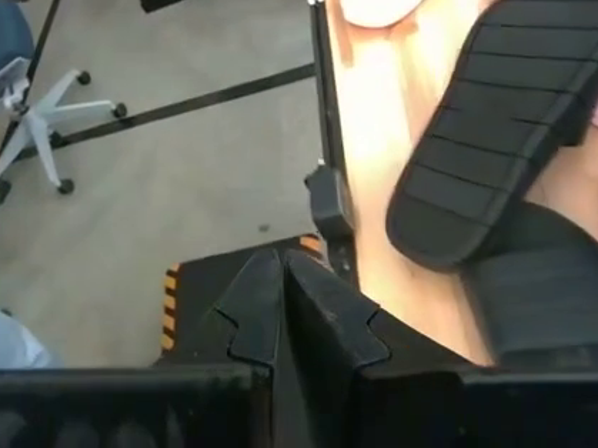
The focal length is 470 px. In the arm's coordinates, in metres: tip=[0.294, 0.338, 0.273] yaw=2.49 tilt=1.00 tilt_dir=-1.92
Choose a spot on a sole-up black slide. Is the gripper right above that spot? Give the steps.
Sole-up black slide: pixel (550, 36)
Going straight down, the gripper lands at: (437, 414)
Error right in the image ~ 0.137 m
Error up in the image ~ 0.231 m
Image right, in the arm's axes = (cos(yaw), sin(yaw)) = (cos(2.49), sin(2.49)) = (-0.795, 0.606)
Image up, in the arm's axes = (-sin(yaw), cos(yaw)) = (-0.606, -0.795)
Move = error right * image right + error up * image up = 0.137 * (-0.795, 0.606) + 0.231 * (-0.606, -0.795) = (-0.249, -0.101) m
Goal = tip + move = (0.294, 0.338) + (-0.249, -0.101) = (0.045, 0.237) m
Distance to move = sqrt((-0.249)**2 + (-0.101)**2) = 0.269 m
Lined up (within 0.02 m)? 0.269 >= 0.02, so no
